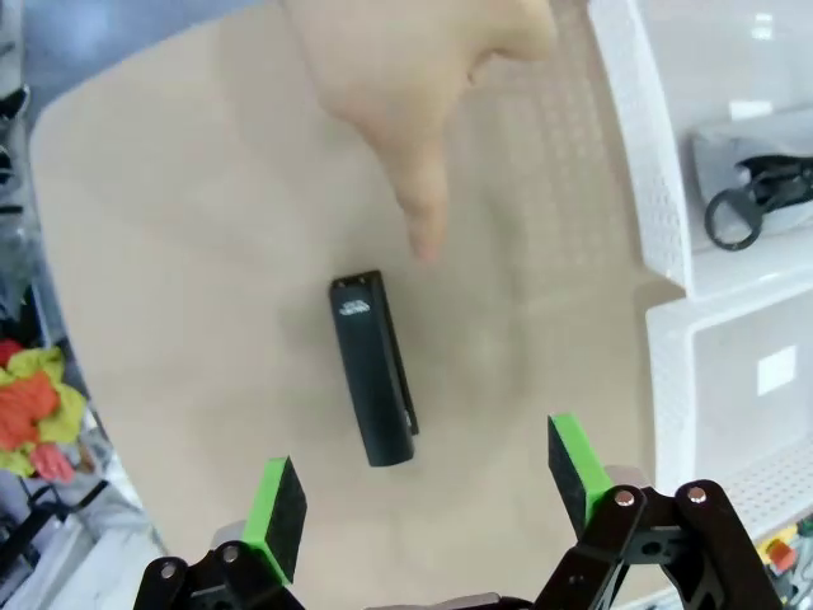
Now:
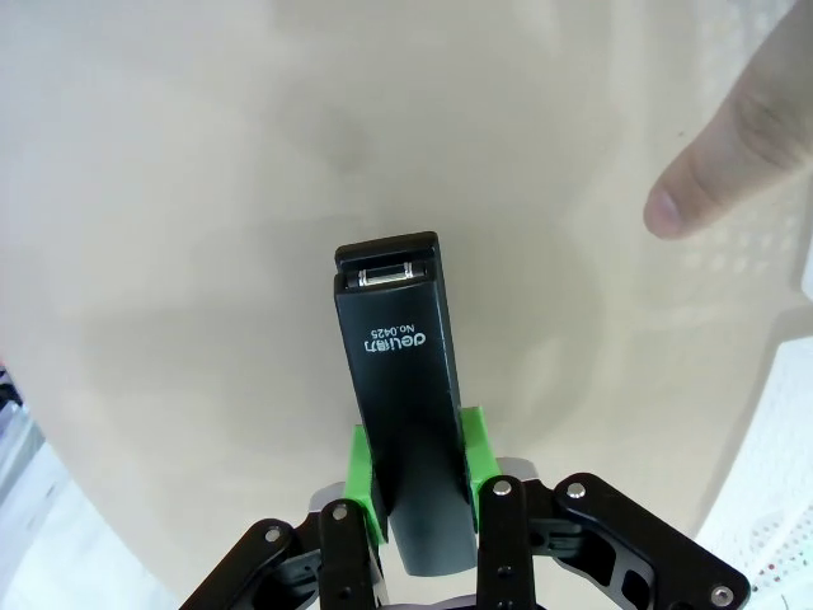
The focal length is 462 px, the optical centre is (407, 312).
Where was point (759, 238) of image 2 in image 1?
[589, 237]
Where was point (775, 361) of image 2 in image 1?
[649, 325]
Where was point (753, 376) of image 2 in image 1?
[634, 340]
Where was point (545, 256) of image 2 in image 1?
[436, 276]
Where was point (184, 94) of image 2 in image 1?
[227, 212]
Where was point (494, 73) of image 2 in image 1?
[385, 180]
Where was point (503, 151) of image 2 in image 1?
[398, 221]
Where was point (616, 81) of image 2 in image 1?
[454, 168]
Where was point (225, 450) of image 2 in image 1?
[260, 442]
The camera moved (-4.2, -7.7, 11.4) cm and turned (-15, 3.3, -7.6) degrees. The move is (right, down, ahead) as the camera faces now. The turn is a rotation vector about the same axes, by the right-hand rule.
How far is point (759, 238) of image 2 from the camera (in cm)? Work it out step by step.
Same point in image 1: (589, 237)
Lens distortion: too large to triangulate
Depth: about 16.4 cm
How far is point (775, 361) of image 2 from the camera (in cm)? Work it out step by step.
Same point in image 1: (649, 325)
Lens distortion: too large to triangulate
Depth: about 19.7 cm
